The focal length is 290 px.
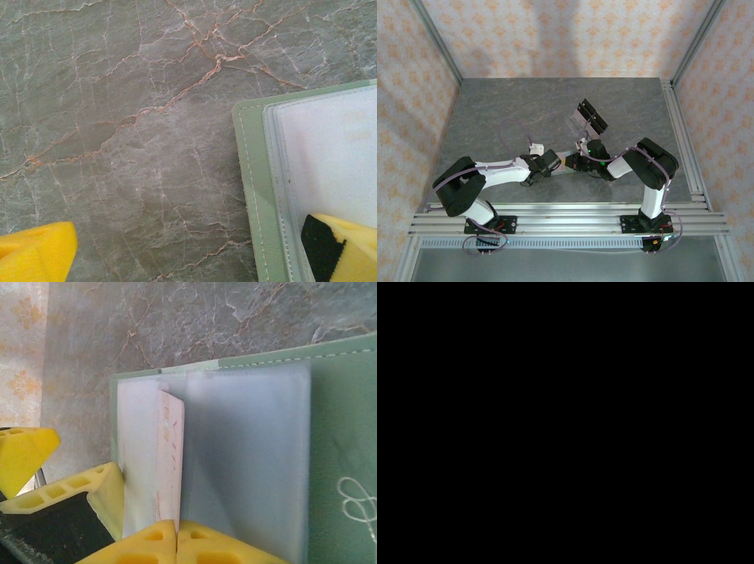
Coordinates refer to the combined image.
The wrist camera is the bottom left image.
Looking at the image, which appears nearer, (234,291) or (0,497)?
(234,291)

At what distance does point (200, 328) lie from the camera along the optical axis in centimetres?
12.1

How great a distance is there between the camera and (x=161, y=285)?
151mm

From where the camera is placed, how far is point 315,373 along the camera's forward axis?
7.7cm

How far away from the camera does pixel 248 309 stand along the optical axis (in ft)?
0.32

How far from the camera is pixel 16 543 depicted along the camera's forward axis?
4.19 inches

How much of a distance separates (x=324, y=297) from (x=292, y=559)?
69 millimetres

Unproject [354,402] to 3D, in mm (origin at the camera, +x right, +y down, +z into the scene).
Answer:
(39, -5, 69)

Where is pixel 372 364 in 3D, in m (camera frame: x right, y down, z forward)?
(0.041, -0.013, 0.066)

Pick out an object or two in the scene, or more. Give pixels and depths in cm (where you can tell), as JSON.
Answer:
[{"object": "card holder", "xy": [351, 435], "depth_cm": 6.9}, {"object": "clear pocket", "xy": [248, 443]}]

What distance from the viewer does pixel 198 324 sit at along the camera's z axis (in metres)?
0.12

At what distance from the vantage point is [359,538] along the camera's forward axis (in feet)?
0.22

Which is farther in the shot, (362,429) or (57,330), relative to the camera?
(57,330)

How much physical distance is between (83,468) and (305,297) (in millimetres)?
249

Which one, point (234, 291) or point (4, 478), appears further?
point (4, 478)

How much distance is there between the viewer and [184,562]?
0.217 feet

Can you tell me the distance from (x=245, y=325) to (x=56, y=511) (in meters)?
0.10

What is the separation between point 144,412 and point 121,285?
0.362 ft
